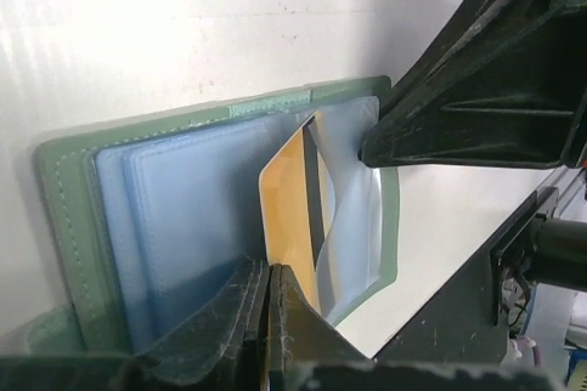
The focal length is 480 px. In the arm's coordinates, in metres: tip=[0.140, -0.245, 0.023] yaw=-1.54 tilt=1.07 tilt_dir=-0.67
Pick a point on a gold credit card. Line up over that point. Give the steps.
Gold credit card: pixel (289, 207)
Where the gripper would land: (238, 258)
Gap right in the image ~ 0.018 m
Gap up in the image ~ 0.015 m
Image right, in the arm's axes = (cos(yaw), sin(yaw)) = (cos(-1.54), sin(-1.54)) = (0.031, -1.000)
Image up, in the arm's axes = (-sin(yaw), cos(yaw)) = (1.000, 0.031)
Move = gap right * image right + gap up * image up = 0.018 * (0.031, -1.000) + 0.015 * (1.000, 0.031) = (0.016, -0.018) m
Goal = tip + move = (0.140, -0.245) + (0.016, -0.018) = (0.156, -0.263) m
Length of the move = sqrt(0.016**2 + (-0.018)**2) = 0.024 m
Lined up before the move (within 0.02 m)? 0.024 >= 0.02, so no
